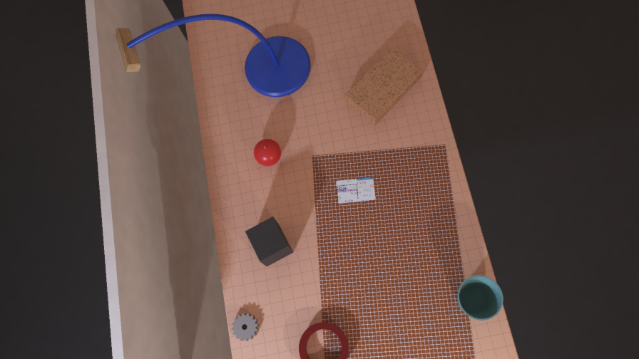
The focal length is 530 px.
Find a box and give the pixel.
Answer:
[269,241]

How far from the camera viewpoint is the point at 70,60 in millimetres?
2364

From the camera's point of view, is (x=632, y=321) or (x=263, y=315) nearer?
(x=263, y=315)

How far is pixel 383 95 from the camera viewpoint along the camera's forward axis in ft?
4.096

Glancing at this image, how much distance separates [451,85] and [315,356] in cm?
141.8

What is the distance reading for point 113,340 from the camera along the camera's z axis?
0.960m

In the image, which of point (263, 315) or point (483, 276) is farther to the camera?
point (263, 315)

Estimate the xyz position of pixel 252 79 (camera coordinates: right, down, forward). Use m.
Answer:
(-0.163, -0.246, 1.305)

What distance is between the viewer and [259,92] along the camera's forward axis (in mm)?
1304

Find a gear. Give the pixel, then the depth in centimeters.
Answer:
(249, 329), 114.0 centimeters

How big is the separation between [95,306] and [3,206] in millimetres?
597

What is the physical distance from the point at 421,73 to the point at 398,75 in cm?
5.8

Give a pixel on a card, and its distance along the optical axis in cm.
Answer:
(355,190), 122.3 cm

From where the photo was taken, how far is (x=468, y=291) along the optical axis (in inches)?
44.80

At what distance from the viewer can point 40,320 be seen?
204.6cm

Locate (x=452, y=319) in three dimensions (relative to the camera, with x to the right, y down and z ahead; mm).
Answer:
(282, 297, 1129)

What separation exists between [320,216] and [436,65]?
1.248 metres

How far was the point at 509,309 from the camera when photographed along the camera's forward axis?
75.81 inches

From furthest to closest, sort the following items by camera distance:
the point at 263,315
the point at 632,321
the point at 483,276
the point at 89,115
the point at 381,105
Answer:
the point at 89,115, the point at 632,321, the point at 381,105, the point at 263,315, the point at 483,276

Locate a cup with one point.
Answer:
(480, 298)

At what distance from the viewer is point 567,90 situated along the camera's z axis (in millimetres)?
2144
